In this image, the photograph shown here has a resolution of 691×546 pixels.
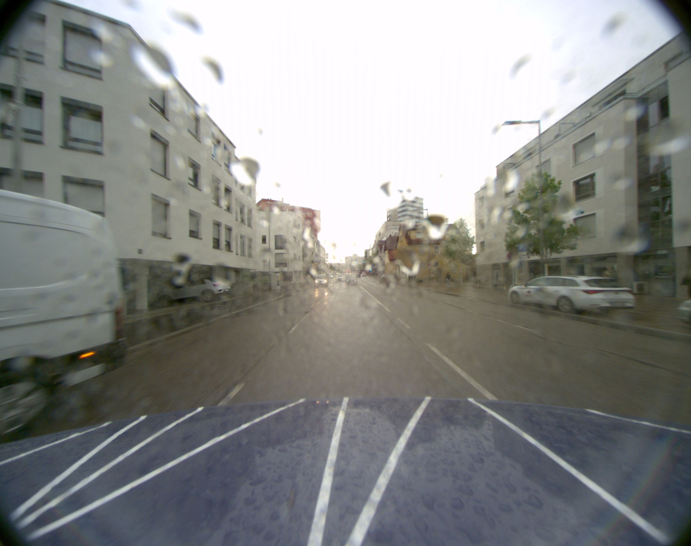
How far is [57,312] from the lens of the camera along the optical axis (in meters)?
2.62

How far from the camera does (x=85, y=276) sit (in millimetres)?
2882

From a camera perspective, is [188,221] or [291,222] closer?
[188,221]

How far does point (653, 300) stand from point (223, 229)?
83.7 feet

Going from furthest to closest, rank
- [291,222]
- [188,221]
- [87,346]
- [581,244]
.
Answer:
1. [291,222]
2. [581,244]
3. [188,221]
4. [87,346]

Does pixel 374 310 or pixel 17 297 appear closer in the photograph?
pixel 17 297

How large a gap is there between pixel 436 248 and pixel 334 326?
38.7 meters

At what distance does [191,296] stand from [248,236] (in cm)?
866

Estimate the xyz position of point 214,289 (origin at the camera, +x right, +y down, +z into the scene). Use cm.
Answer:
(-803, 81, 1474)

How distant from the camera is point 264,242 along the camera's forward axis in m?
37.8

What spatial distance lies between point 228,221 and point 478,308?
1643cm

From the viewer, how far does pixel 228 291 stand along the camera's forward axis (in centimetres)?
1571

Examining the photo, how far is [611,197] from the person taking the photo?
16935 millimetres

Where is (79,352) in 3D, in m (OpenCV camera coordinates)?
(-3.10, 0.89, 2.81)

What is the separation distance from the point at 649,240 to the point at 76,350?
26.1m

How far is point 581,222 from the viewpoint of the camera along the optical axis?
19.4 meters

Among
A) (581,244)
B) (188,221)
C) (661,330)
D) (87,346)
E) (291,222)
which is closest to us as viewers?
(87,346)

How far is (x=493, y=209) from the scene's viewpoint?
99.6ft

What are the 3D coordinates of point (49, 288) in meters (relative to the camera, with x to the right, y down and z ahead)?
(-3.17, 0.14, 2.59)

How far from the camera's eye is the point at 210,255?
14.8m

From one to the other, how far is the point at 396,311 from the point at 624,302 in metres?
7.64

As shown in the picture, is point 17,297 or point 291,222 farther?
point 291,222

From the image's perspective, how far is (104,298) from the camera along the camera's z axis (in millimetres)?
3082
